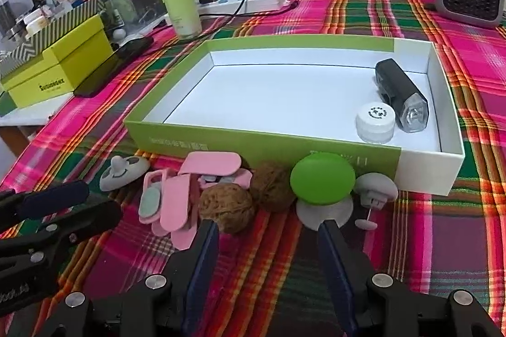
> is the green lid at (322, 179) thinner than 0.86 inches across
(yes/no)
No.
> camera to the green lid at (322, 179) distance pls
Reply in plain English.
5.4 inches, roughly.
